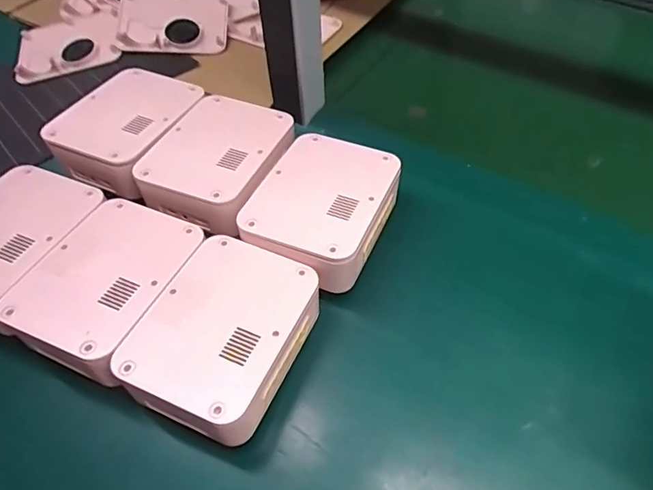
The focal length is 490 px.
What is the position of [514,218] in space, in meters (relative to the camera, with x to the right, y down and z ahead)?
(0.181, -0.026, 0.461)

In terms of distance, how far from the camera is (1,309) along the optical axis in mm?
342

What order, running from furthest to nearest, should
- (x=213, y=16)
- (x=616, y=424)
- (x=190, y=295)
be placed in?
1. (x=213, y=16)
2. (x=616, y=424)
3. (x=190, y=295)

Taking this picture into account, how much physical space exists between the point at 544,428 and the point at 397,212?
0.241m

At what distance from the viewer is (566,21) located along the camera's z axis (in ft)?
2.384

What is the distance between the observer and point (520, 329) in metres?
0.454

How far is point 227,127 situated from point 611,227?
1.208 feet

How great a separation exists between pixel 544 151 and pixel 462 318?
0.631ft

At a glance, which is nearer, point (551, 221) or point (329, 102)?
point (551, 221)

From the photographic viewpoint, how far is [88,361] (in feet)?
1.051

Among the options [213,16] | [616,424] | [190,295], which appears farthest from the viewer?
[213,16]

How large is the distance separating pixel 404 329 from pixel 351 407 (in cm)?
8.2

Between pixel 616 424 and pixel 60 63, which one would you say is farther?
pixel 60 63

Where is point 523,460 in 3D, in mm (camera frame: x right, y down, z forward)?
(181, 197, 438)

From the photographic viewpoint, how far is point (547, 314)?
17.81 inches

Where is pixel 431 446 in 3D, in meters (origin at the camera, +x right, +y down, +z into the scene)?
(0.096, 0.183, 0.437)

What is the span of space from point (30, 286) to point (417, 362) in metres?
0.316

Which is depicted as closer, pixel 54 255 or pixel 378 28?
pixel 54 255

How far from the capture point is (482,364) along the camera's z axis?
0.451 meters

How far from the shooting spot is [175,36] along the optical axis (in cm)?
56.8

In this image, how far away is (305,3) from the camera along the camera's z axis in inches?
16.22

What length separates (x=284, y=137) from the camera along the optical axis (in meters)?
0.434

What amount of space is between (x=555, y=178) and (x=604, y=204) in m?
0.051
